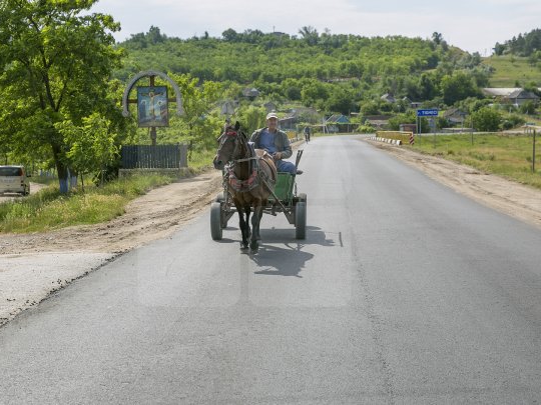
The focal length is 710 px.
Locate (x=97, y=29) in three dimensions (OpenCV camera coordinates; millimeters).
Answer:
(-8210, -8236, 33534)

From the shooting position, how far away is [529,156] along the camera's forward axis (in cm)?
6468

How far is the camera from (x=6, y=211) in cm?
2571

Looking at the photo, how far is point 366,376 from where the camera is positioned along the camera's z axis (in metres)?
5.74

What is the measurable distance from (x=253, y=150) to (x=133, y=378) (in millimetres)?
6073

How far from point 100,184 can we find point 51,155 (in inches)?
285

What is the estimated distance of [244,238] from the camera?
38.8 feet

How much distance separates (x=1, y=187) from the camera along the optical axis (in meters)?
43.1

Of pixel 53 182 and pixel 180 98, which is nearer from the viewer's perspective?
pixel 180 98

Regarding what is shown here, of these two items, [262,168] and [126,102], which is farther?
[126,102]

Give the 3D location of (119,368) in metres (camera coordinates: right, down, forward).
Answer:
(-1.26, 1.39, 5.91)

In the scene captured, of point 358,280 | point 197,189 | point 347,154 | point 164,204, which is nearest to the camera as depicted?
point 358,280

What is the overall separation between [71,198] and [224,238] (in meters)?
12.9

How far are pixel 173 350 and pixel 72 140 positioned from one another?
82.9 ft

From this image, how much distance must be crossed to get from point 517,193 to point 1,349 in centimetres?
2185

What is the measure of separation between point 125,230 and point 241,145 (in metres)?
6.45

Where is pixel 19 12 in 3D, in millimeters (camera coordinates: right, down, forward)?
(-11414, -8660, 31978)

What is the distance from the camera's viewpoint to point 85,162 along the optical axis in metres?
30.2

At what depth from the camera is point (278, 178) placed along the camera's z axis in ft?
43.2

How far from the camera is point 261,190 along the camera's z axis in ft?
37.7

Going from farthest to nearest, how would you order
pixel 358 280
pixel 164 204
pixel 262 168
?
1. pixel 164 204
2. pixel 262 168
3. pixel 358 280

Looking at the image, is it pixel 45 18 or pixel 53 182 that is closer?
pixel 45 18

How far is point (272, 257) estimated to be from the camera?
11.3m
